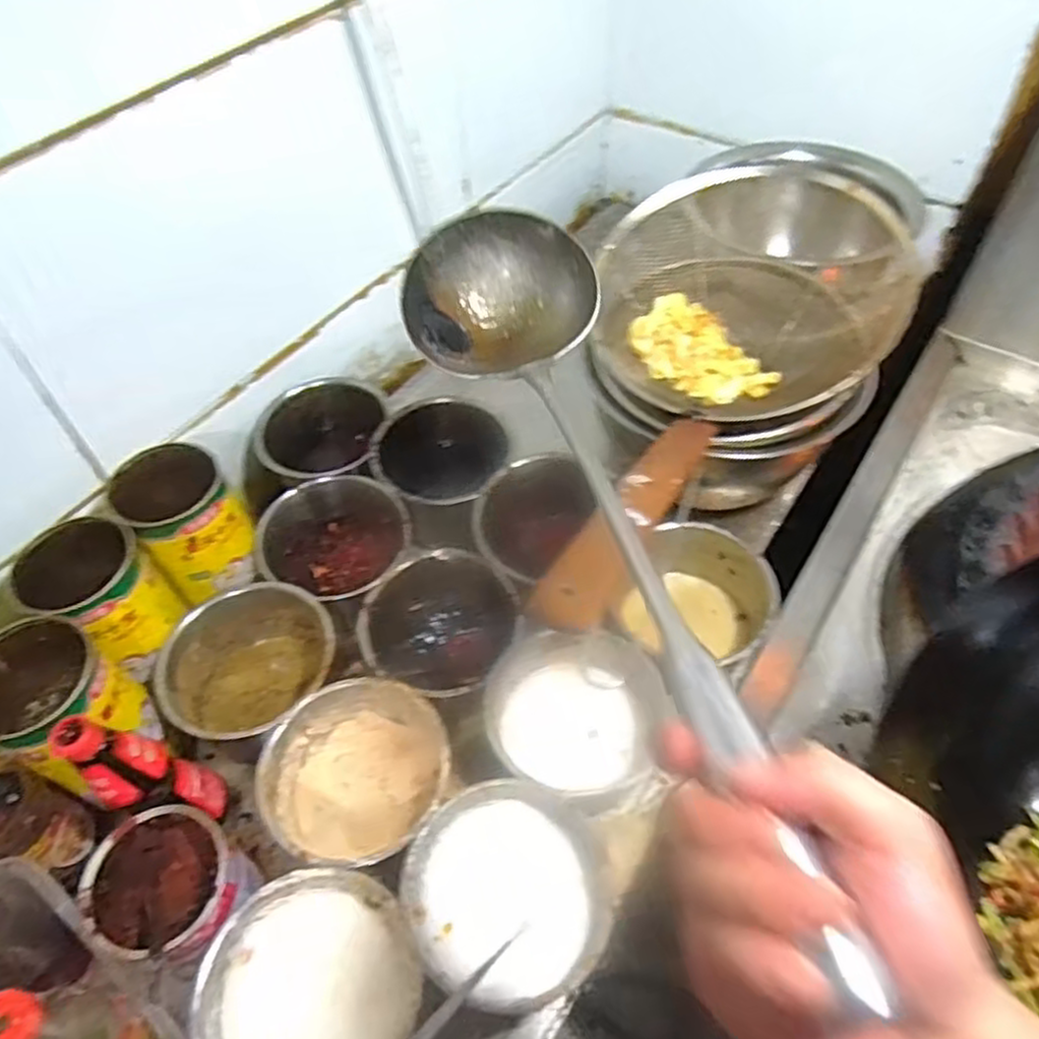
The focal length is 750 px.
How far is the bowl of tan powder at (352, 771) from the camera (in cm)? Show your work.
Endpoints: (255, 771), (451, 771)
True size ≈ 17.3 cm
Size in the image = 451 − 255 = 196 px
Depth = focal length × true size / size in the image = 750 × 17.3 / 196 = 66.2 cm
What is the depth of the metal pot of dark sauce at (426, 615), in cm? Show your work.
Endpoints: (356, 623), (515, 623)
True size ≈ 15.8 cm
Size in the image = 515 − 356 = 159 px
Depth = focal length × true size / size in the image = 750 × 15.8 / 159 = 74.5 cm
